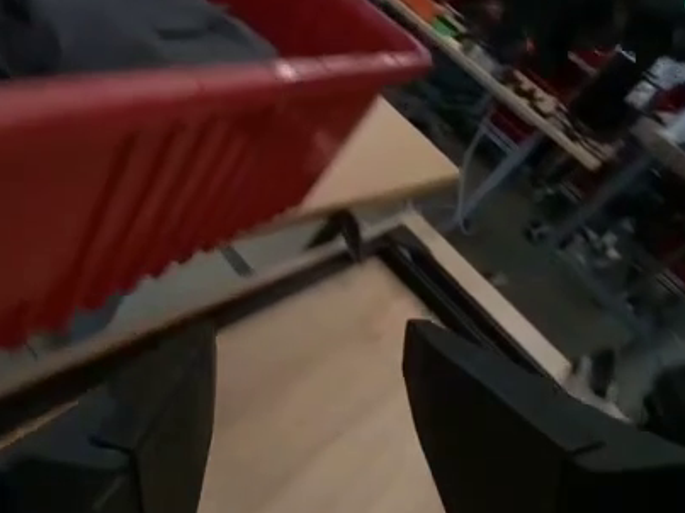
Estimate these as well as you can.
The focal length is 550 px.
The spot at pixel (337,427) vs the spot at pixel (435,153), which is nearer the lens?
the spot at pixel (337,427)

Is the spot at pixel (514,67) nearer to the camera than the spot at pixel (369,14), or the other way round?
the spot at pixel (369,14)

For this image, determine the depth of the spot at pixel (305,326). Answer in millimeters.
545 millimetres

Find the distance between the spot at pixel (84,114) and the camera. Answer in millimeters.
182 millimetres

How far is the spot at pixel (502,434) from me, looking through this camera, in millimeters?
75 millimetres

